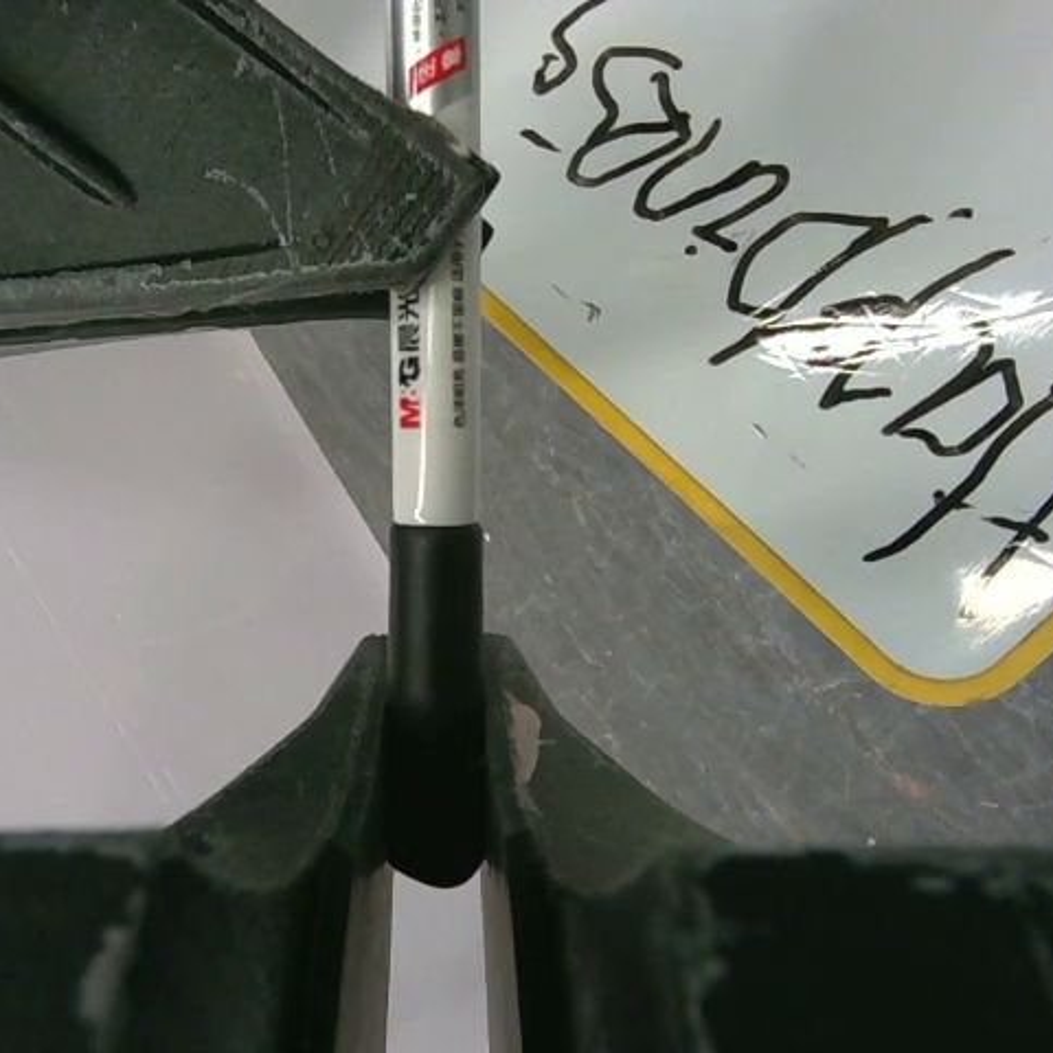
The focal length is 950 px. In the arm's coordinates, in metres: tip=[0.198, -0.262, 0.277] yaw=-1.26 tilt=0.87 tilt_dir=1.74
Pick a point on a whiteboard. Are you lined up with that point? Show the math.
Whiteboard: pixel (924, 262)
Going straight down, the gripper lands at: (905, 331)
Offset right in the image ~ -0.006 m
Offset up in the image ~ 0.011 m
Image right, in the arm's axes = (cos(yaw), sin(yaw)) = (cos(-1.26), sin(-1.26)) = (0.306, -0.952)
Image up, in the arm's axes = (-sin(yaw), cos(yaw)) = (0.952, 0.306)
Move = offset right * image right + offset up * image up = -0.006 * (0.306, -0.952) + 0.011 * (0.952, 0.306) = (0.009, 0.009) m
Target = tip + move = (0.198, -0.262) + (0.009, 0.009) = (0.207, -0.253) m
Length of the move = sqrt(0.009**2 + 0.009**2) = 0.013 m
Lined up (within 0.02 m)? 0.013 < 0.02, so yes
